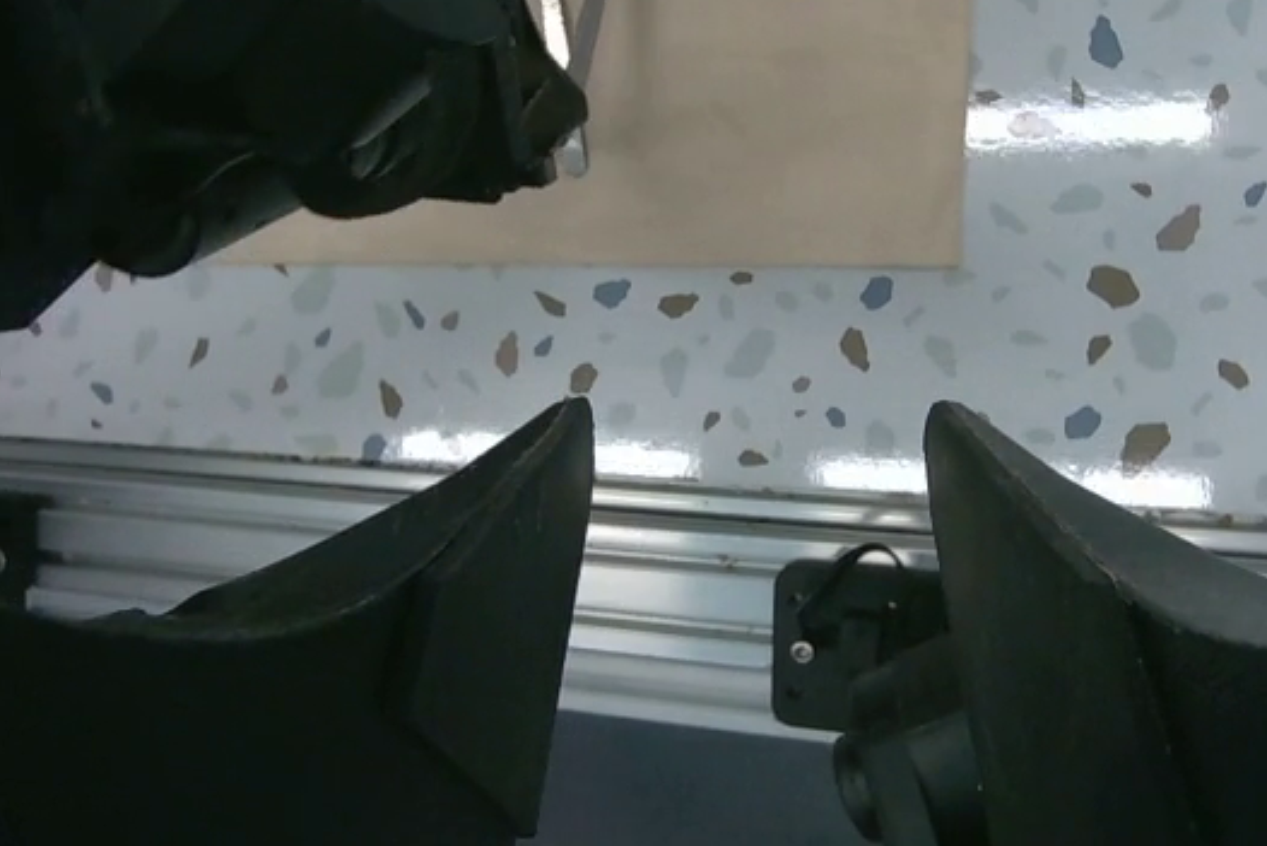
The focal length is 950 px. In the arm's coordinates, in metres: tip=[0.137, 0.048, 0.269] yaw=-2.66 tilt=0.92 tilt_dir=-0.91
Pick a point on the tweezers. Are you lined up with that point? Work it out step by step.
Tweezers: pixel (588, 27)
Where the gripper would land if lowered vertically: (903, 359)
Offset right in the image ≈ -0.141 m
Offset up in the image ≈ 0.151 m
Image right, in the arm's axes = (cos(yaw), sin(yaw)) = (cos(-2.66), sin(-2.66)) = (-0.886, -0.463)
Image up, in the arm's axes = (-sin(yaw), cos(yaw)) = (0.463, -0.886)
Move = offset right · image right + offset up · image up = -0.141 · (-0.886, -0.463) + 0.151 · (0.463, -0.886) = (0.195, -0.069) m
Target = tip + move = (0.137, 0.048) + (0.195, -0.069) = (0.332, -0.021) m
Distance to move = √(0.195² + (-0.069)²) = 0.207 m
Lined up (within 0.02 m)? 0.207 ≥ 0.02, so no
